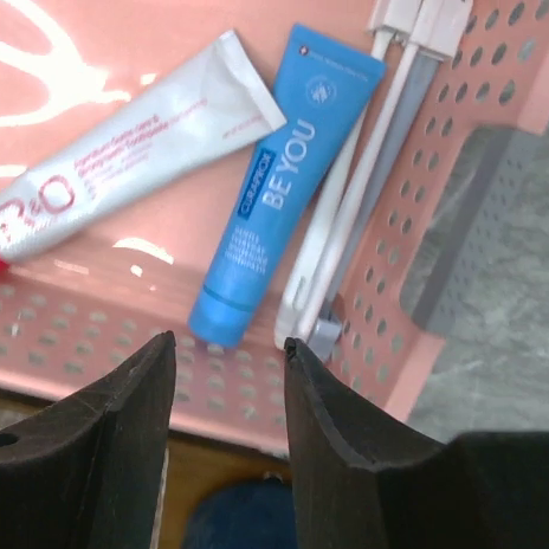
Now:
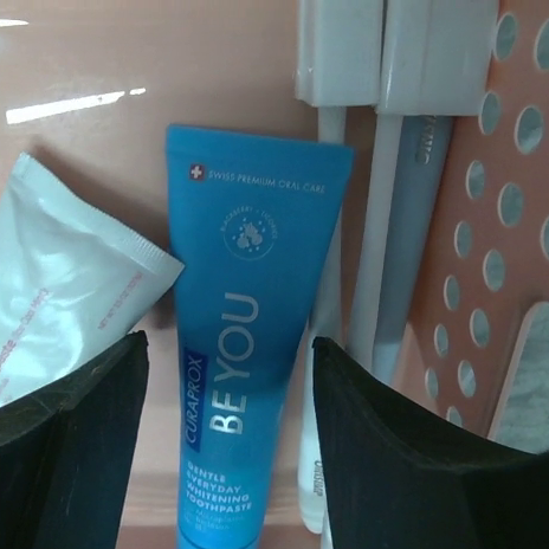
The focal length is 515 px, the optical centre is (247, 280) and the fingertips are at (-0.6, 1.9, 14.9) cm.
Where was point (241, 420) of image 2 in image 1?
[283, 199]
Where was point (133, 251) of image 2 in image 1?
[261, 103]
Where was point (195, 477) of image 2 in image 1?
[237, 238]
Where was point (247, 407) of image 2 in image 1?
[290, 191]
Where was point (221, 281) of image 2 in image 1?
[298, 112]
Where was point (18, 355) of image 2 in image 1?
[165, 133]
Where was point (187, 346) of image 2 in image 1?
[265, 145]
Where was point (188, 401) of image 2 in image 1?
[251, 184]
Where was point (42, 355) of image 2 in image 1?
[180, 139]
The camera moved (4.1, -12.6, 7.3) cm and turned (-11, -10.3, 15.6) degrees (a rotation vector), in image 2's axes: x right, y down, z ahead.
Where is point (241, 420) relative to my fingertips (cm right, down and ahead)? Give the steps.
Match in image 1: (283, 199)
Lens distortion: small
Without the rotation = (283, 199) rotated by (11, 10.3, -15.6) degrees = (342, 70)
Parallax in y = 70 − 420 = -350 px
Pixels from centre = 70 − 280 = -210 px
Depth = (focal length × move down − pixels from centre × move ahead) / parallax = (515 × (-12.6) − (-210) × 7.3) / (-350) = (-6489 − (-1533)) / (-350) = -4956 / (-350) = 14.2 cm
Right of the camera = (x − centre x) × depth / focal length = (241 − 247) × 14.2 / 515 = -0.2 cm
Down from the camera = (y − centre y) × depth / focal length = (420 − 280) × 14.2 / 515 = 3.9 cm
Offset = (right, down, depth) − fingertips = (-0.2, 3.9, 14.2) − (-0.6, 1.9, 14.9) = (0.4, 2.0, -0.7) cm
Between the fingers? yes
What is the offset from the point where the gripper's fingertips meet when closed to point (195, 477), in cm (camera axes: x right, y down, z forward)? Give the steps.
Match in image 1: (237, 238)
Lens distortion: small
Without the rotation = (237, 238) rotated by (11, 10.3, -15.6) degrees = (305, 127)
Parallax in y = 127 − 477 = -350 px
Pixels from centre = 127 − 280 = -153 px
Depth = (focal length × move down − pixels from centre × move ahead) / parallax = (515 × (-12.6) − (-153) × 7.3) / (-350) = (-6489 − (-1116.9)) / (-350) = -5372.1 / (-350) = 15.3 cm
Right of the camera = (x − centre x) × depth / focal length = (195 − 247) × 15.3 / 515 = -1.5 cm
Down from the camera = (y − centre y) × depth / focal length = (477 − 280) × 15.3 / 515 = 5.9 cm
Offset = (right, down, depth) − fingertips = (-1.5, 5.9, 15.3) − (-0.6, 1.9, 14.9) = (-0.9, 4.0, 0.4) cm
Between the fingers? no
